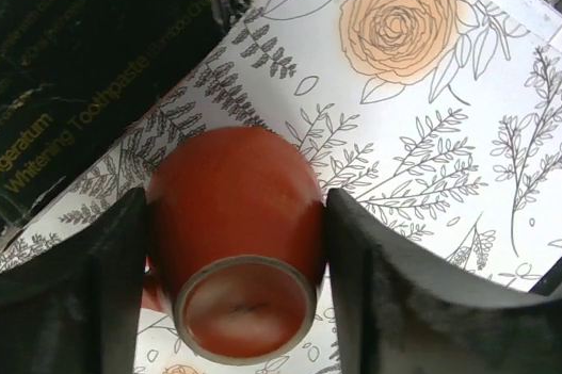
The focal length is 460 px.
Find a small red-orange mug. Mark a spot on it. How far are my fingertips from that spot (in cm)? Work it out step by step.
Where the fingertips would meet: pixel (238, 199), depth ≈ 14.9 cm
Small red-orange mug: pixel (235, 273), depth ≈ 11.4 cm
Forward = object depth − fingertip depth = 11.4 − 14.9 = -3.5 cm
Right of the fingertips ≈ -0.1 cm
Down from the fingertips ≈ 1.4 cm
Straight-line distance = √(forward² + right² + down²) = √((-3.5)² + (-0.1)² + 1.4²) = 3.8 cm
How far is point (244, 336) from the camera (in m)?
0.12
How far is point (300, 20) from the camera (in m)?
0.15
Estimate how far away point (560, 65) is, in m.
0.16
